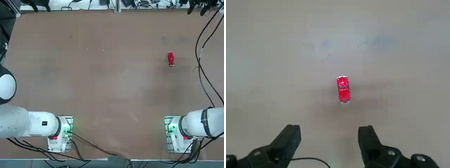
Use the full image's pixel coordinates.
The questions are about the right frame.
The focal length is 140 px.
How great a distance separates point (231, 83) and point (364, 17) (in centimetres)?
61.5

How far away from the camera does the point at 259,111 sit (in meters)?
0.59

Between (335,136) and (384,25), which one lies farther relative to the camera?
(335,136)

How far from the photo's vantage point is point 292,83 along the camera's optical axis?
1.864 ft

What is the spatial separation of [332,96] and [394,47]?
0.32 m

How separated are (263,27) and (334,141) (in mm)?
561

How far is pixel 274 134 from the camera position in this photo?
60.7 cm

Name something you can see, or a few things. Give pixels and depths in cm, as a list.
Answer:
- car [343, 90]: 53.6 cm

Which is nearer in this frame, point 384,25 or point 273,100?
point 384,25

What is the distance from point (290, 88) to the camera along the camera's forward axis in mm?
571

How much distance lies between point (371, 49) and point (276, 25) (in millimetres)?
391

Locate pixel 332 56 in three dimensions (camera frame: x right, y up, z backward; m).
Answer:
(-0.026, 0.119, -0.549)

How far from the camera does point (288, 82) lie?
0.57 metres

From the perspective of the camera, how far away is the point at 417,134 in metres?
0.60

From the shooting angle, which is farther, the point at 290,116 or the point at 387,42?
the point at 290,116

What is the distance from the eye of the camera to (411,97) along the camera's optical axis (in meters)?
0.57

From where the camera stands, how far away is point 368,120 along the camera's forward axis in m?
0.59

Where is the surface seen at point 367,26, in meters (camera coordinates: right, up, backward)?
(0.112, 0.234, -0.530)
